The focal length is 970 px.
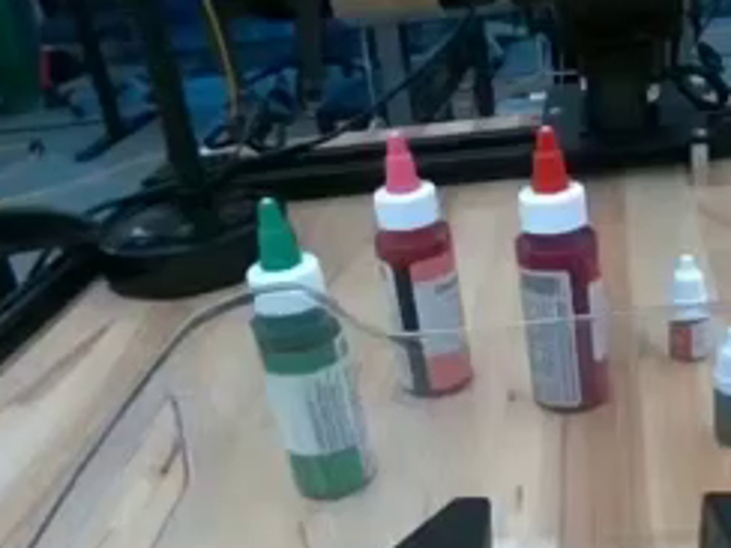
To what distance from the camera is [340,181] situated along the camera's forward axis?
2.595 feet

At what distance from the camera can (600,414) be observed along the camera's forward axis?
41.0 centimetres

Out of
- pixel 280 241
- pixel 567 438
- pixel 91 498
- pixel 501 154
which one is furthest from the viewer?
pixel 501 154

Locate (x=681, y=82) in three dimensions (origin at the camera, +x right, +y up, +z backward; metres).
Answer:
(0.235, 0.143, -0.711)

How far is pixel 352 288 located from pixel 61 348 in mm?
169

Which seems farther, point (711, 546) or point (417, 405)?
point (417, 405)

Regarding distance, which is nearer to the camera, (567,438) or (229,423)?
(567,438)

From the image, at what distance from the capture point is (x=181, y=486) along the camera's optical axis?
1.393 feet

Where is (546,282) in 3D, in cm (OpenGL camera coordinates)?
(7.5, -0.4, -39.8)

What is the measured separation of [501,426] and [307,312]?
109mm

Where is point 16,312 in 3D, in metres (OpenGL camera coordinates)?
(-0.206, -0.025, -0.620)

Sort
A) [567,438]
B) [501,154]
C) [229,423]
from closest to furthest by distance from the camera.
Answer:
[567,438], [229,423], [501,154]

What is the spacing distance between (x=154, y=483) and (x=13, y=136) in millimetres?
4151

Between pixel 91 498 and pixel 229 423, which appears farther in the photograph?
pixel 229 423

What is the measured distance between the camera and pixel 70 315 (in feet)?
2.087

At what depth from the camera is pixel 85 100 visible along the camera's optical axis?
14.149ft

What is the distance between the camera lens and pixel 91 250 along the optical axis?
687 mm

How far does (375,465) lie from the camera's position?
0.410m

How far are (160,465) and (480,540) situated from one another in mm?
375

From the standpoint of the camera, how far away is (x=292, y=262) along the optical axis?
14.41 inches

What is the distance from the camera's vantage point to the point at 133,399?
0.500m

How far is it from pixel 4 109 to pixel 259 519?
4.213m

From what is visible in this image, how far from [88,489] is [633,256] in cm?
32.2
